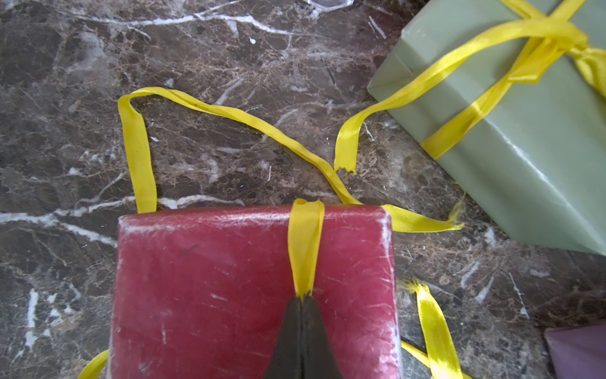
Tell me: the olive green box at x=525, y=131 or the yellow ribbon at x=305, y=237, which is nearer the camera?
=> The yellow ribbon
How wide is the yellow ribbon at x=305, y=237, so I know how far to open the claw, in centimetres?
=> 1.4 centimetres
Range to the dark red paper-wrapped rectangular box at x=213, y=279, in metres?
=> 0.095 metres
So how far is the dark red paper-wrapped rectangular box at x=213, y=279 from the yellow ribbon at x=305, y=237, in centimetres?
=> 4.5 centimetres
